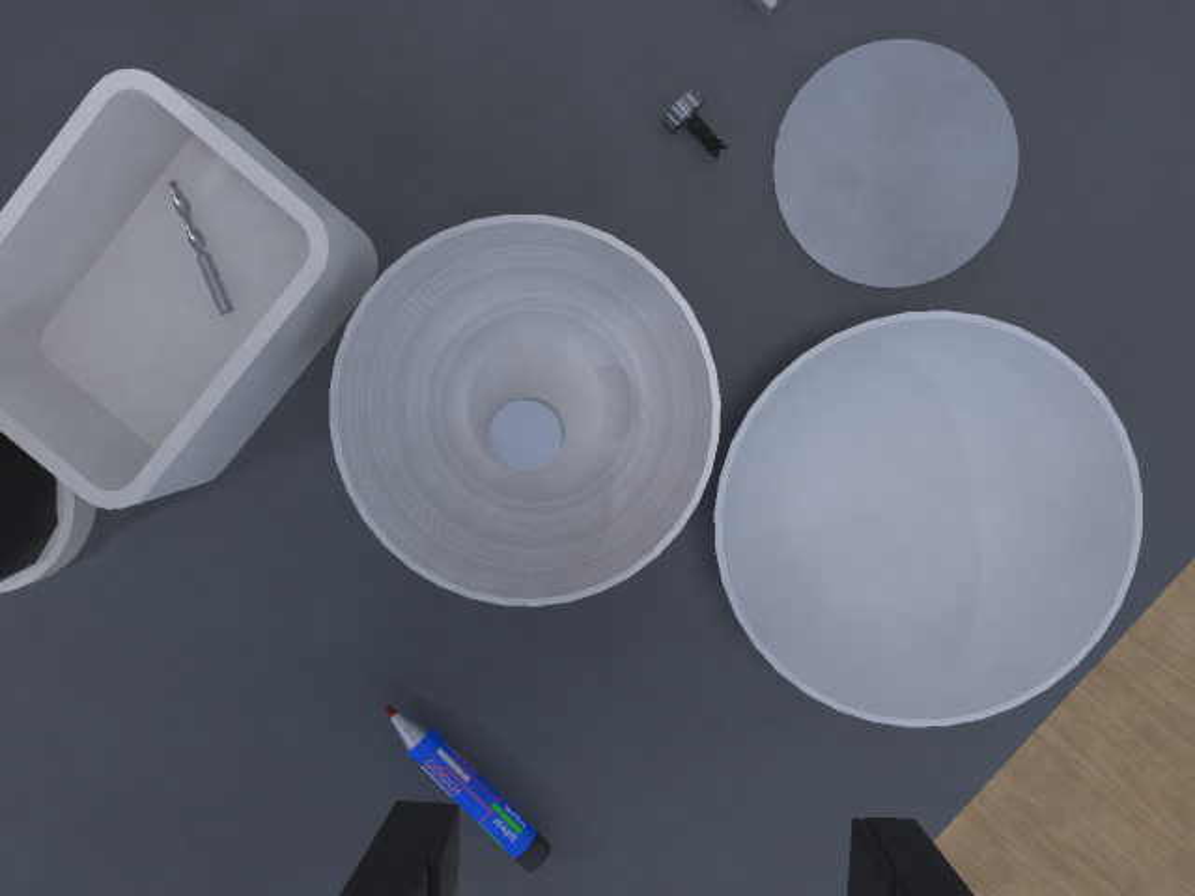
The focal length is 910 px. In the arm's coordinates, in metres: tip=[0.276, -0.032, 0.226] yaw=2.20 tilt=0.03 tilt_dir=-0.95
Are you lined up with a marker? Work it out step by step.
Marker: at (471, 792)
Going straight down, the gripper lands at: (642, 552)
Gap right in the picture ~ -0.074 m
Gap up in the picture ~ -0.123 m
Picture right, in the arm's axes = (cos(yaw), sin(yaw)) = (cos(2.20), sin(2.20)) = (-0.589, 0.808)
Picture up, in the arm's axes = (-sin(yaw), cos(yaw)) = (-0.808, -0.589)
Move = gap right * picture right + gap up * picture up = -0.074 * (-0.589, 0.808) + (-0.123) * (-0.808, -0.589) = (0.143, 0.013) m
New position = tip + move = (0.276, -0.032) + (0.143, 0.013) = (0.419, -0.019) m
Length of the move = sqrt(0.143**2 + 0.013**2) = 0.144 m
Lined up (within 0.02 m)? 0.144 >= 0.02, so no
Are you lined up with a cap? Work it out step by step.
Cap: at (527, 434)
Going straight down, the gripper lands at: (642, 552)
Gap right in the picture ~ -0.051 m
Gap up in the picture ~ 0.044 m
Picture right, in the arm's axes = (cos(yaw), sin(yaw)) = (cos(2.20), sin(2.20)) = (-0.589, 0.808)
Picture up, in the arm's axes = (-sin(yaw), cos(yaw)) = (-0.808, -0.589)
Move = gap right * picture right + gap up * picture up = -0.051 * (-0.589, 0.808) + 0.044 * (-0.808, -0.589) = (-0.006, -0.067) m
New position = tip + move = (0.276, -0.032) + (-0.006, -0.067) = (0.270, -0.099) m
Length of the move = sqrt((-0.006)**2 + (-0.067)**2) = 0.067 m
Lined up (within 0.02 m)? 0.067 >= 0.02, so no
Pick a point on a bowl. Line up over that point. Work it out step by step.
Bowl: at (497, 348)
Going straight down, the gripper lands at: (642, 552)
Gap right in the picture ~ -0.066 m
Gap up in the picture ~ 0.080 m
Picture right, in the arm's axes = (cos(yaw), sin(yaw)) = (cos(2.20), sin(2.20)) = (-0.589, 0.808)
Picture up, in the arm's axes = (-sin(yaw), cos(yaw)) = (-0.808, -0.589)
Move = gap right * picture right + gap up * picture up = -0.066 * (-0.589, 0.808) + 0.080 * (-0.808, -0.589) = (-0.026, -0.100) m
New position = tip + move = (0.276, -0.032) + (-0.026, -0.100) = (0.250, -0.132) m
Length of the move = sqrt((-0.026)**2 + (-0.100)**2) = 0.103 m
Already lined up (within 0.02 m)? 0.103 >= 0.02, so no
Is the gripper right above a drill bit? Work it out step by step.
Drill bit: at (202, 256)
Going straight down, the gripper lands at: (642, 552)
Gap right in the picture ~ -0.198 m
Gap up in the picture ~ 0.117 m
Picture right, in the arm's axes = (cos(yaw), sin(yaw)) = (cos(2.20), sin(2.20)) = (-0.589, 0.808)
Picture up, in the arm's axes = (-sin(yaw), cos(yaw)) = (-0.808, -0.589)
Move = gap right * picture right + gap up * picture up = -0.198 * (-0.589, 0.808) + 0.117 * (-0.808, -0.589) = (0.022, -0.229) m
New position = tip + move = (0.276, -0.032) + (0.022, -0.229) = (0.298, -0.261) m
Length of the move = sqrt(0.022**2 + (-0.229)**2) = 0.230 m
Lined up (within 0.02 m)? 0.230 >= 0.02, so no
